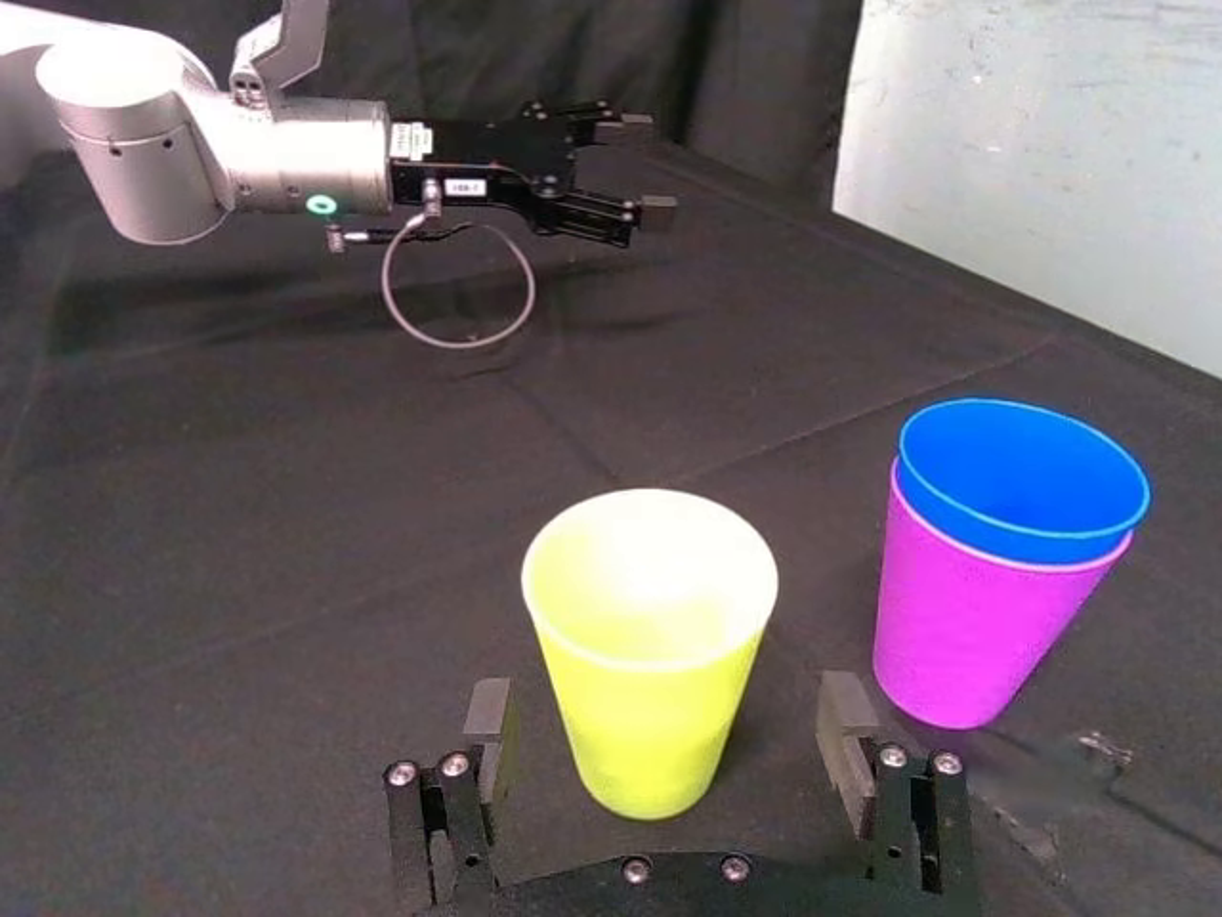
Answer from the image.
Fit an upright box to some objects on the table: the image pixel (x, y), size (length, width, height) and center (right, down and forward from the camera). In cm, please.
- pink cup: [961, 629]; [5.8, 1.8, 8.0]; [10.2, 5.5, 22.1] cm
- yellow cup: [650, 610]; [6.1, 6.0, 8.3]; [1.0, 6.1, 21.2] cm

